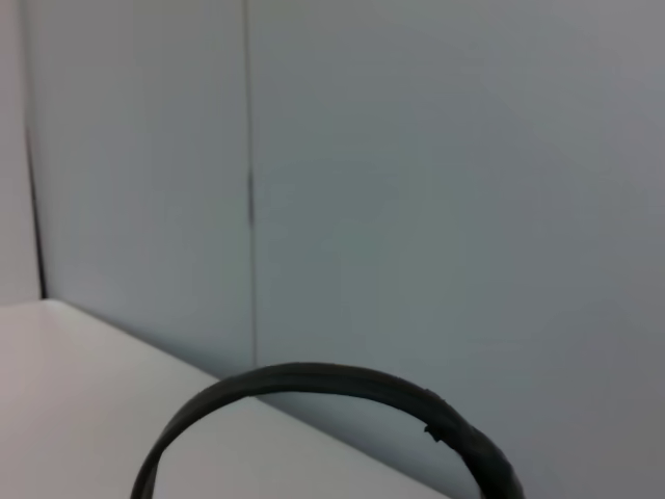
pixel <433, 169> observed depth: 42.4 centimetres
pixel <41, 251> vs pixel <157, 72> nearer: pixel <157, 72>
range to pixel <347, 279>: 49.2 centimetres
pixel <381, 349> depth: 48.2 centimetres
